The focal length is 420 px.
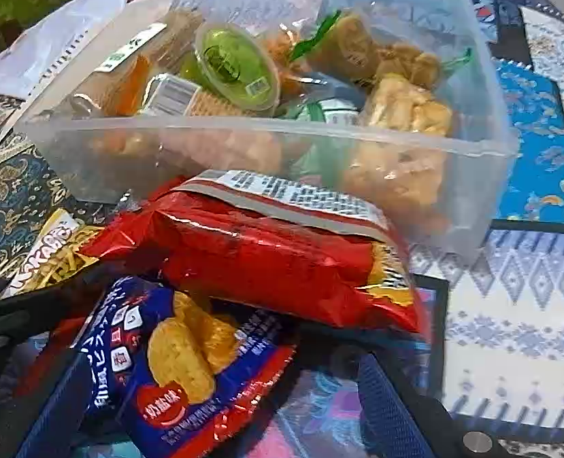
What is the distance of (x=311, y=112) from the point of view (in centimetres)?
22.9

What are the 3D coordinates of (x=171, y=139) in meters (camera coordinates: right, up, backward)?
(-0.050, 0.041, -0.186)

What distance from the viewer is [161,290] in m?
0.137

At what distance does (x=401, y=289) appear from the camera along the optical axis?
4.87 inches

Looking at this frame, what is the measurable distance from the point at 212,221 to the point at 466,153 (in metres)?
0.097

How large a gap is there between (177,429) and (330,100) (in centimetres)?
19.0

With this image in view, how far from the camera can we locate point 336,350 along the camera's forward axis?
0.169 metres

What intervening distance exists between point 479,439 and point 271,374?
0.081 m

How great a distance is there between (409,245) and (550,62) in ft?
1.074

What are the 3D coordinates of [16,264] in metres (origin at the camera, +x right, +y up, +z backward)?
(-0.159, -0.020, -0.218)

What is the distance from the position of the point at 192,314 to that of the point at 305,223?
49 mm

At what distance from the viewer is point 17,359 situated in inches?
6.82

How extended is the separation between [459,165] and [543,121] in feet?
0.591

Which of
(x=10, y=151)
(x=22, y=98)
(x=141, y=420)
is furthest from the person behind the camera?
(x=22, y=98)

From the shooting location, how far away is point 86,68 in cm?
24.5

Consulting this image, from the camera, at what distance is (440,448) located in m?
0.072

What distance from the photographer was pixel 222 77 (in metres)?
0.205

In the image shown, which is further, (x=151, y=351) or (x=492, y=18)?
(x=492, y=18)

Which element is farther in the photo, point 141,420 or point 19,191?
point 19,191

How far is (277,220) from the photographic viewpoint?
0.141 m

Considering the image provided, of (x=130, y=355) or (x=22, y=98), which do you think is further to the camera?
(x=22, y=98)

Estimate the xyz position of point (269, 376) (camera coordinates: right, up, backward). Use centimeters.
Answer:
(-0.3, -5.1, -14.0)

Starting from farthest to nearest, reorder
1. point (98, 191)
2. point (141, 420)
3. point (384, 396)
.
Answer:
point (98, 191) → point (141, 420) → point (384, 396)
